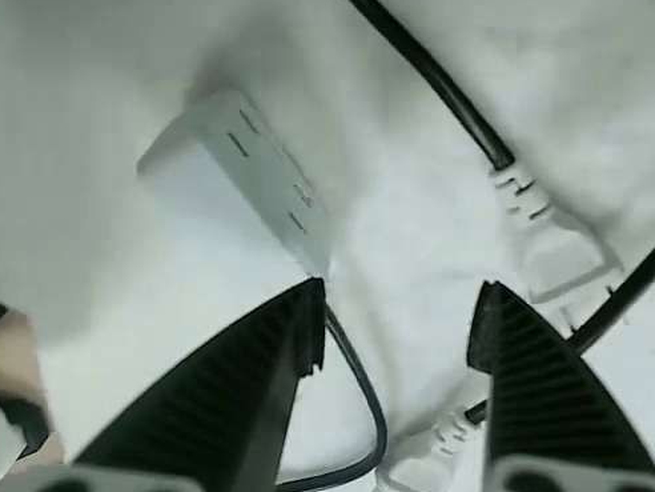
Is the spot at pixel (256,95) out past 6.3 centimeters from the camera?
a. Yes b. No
a
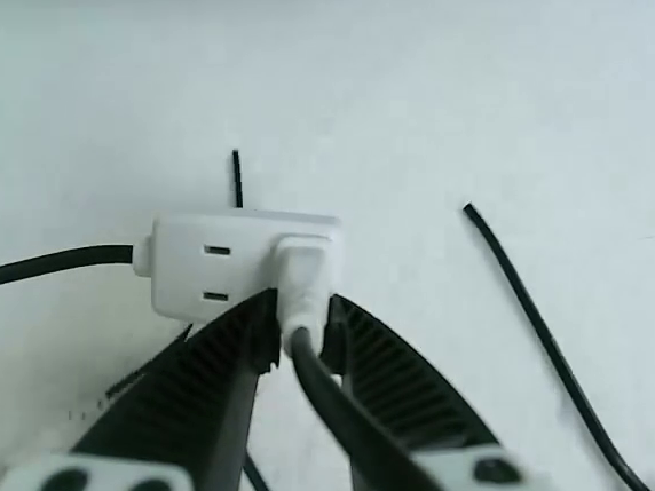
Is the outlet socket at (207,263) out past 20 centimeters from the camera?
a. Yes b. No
b
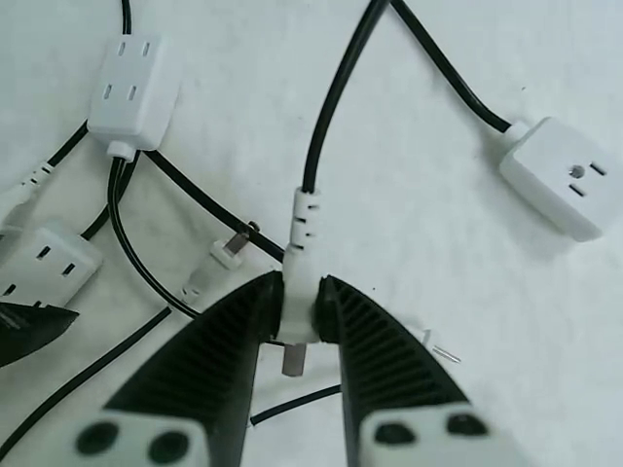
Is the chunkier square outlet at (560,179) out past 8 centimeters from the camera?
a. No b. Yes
b
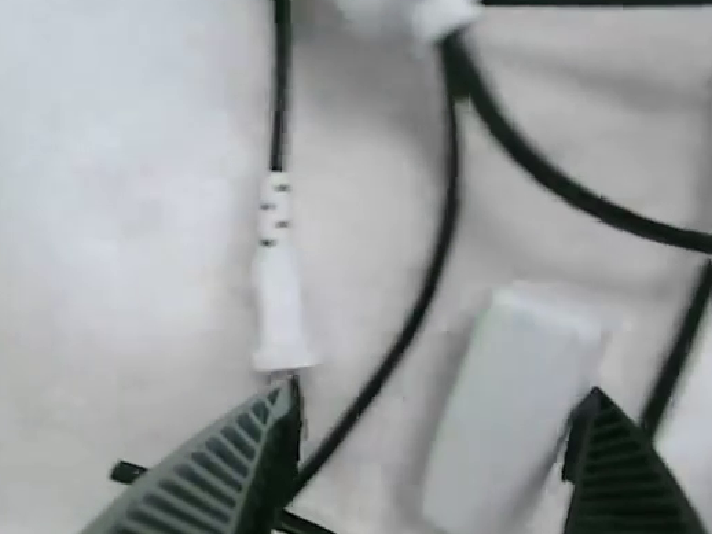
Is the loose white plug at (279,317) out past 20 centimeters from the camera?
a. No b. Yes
a
